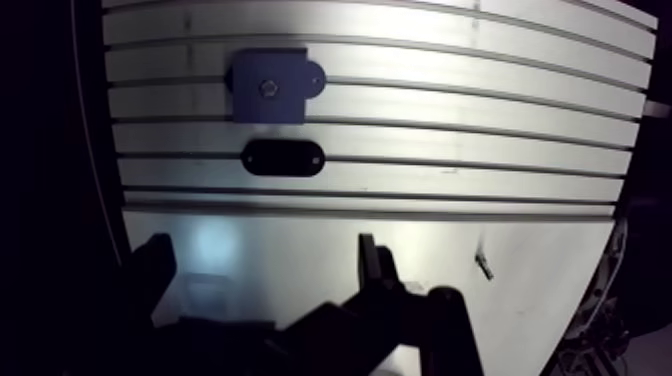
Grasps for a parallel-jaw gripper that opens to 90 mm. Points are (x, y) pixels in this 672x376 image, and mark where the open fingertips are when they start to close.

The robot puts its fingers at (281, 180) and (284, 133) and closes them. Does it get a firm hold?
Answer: Yes

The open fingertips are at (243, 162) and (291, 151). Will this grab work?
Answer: No

